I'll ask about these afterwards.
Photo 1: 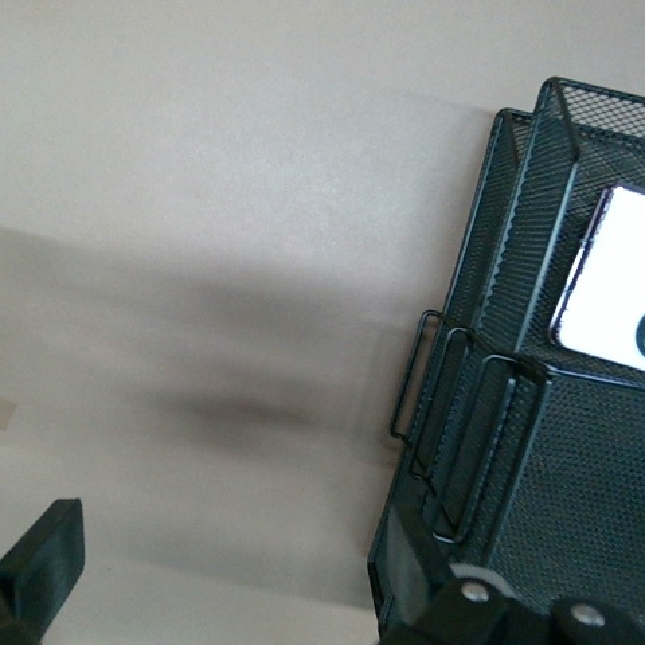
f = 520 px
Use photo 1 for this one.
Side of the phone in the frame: right.
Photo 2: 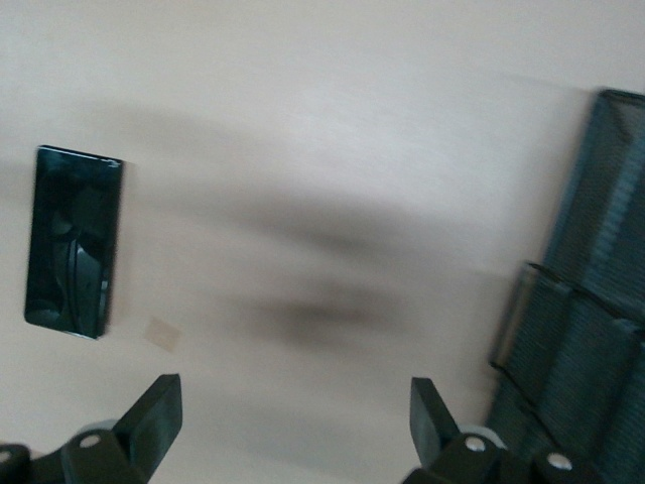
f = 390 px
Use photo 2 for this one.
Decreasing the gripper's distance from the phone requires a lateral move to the left.
